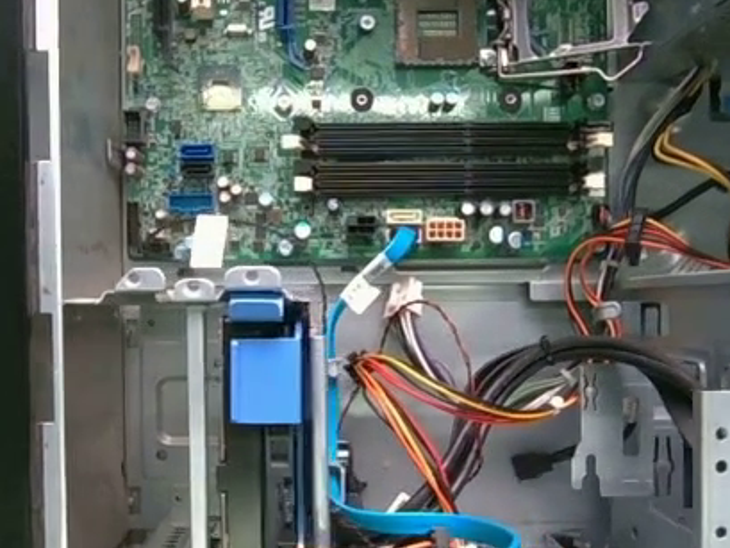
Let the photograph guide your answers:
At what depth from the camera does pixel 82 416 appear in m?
0.289

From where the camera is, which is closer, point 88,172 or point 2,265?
point 2,265

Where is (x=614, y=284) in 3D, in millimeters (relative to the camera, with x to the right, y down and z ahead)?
(120, 6, 349)

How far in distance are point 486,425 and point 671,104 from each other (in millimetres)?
181

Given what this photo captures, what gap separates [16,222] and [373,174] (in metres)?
0.191

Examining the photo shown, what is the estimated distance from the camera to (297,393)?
214mm

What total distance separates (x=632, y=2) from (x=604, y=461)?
0.701 feet

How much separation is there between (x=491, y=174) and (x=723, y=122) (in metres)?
0.130

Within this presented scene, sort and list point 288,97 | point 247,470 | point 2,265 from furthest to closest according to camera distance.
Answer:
point 288,97 → point 247,470 → point 2,265

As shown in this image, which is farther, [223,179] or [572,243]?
[572,243]

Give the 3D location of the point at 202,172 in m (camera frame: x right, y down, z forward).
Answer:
(-0.081, -0.050, 0.348)

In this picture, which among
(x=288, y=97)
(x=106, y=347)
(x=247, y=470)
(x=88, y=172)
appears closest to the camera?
(x=247, y=470)

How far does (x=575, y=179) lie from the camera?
1.178 ft

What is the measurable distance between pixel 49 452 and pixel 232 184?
0.592 ft

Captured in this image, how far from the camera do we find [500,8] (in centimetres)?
36.3

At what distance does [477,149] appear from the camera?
1.176 feet

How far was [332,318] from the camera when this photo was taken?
1.002ft

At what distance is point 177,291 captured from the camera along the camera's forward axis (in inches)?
8.31

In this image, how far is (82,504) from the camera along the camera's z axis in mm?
273

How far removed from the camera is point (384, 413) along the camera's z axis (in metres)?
0.304

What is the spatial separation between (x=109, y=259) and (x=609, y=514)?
0.952 feet

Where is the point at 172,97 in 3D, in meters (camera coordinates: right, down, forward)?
(-0.097, -0.089, 0.354)
